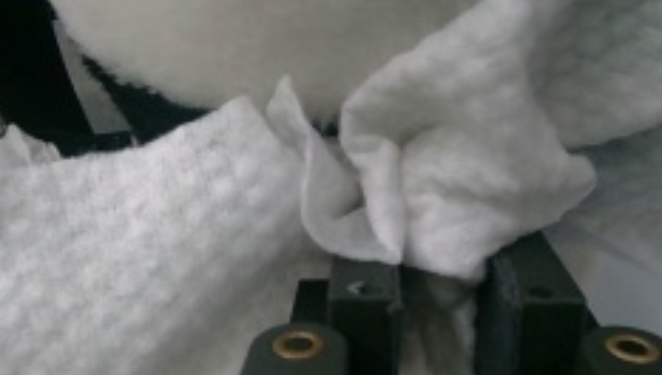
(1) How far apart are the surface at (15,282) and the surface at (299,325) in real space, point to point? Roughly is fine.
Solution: 5 cm
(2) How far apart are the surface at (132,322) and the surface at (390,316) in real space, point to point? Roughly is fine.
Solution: 4 cm
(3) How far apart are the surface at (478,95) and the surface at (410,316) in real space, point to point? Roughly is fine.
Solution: 4 cm
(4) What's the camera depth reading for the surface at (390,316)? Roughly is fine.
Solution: 7 cm
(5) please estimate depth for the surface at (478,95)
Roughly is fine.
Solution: 8 cm
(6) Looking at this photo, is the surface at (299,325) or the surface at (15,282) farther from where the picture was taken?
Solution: the surface at (15,282)
